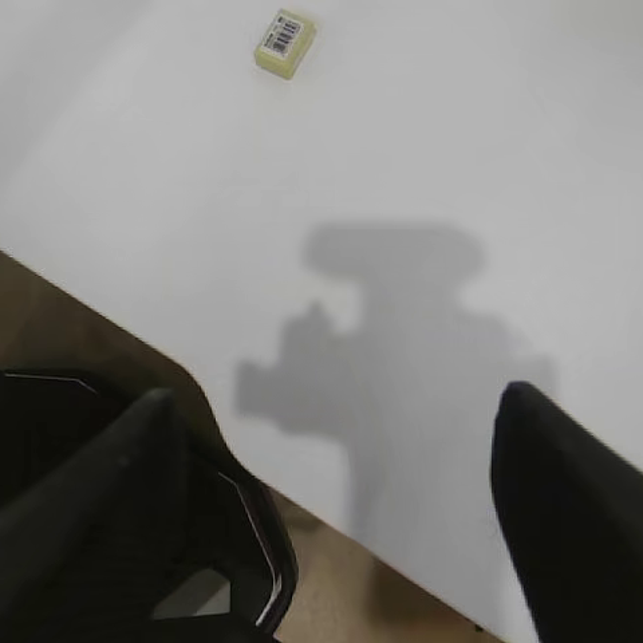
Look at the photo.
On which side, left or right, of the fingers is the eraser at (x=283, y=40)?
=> Left.
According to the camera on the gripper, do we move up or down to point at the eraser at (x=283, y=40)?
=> Up.
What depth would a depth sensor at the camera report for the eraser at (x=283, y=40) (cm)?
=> 34.9 centimetres.
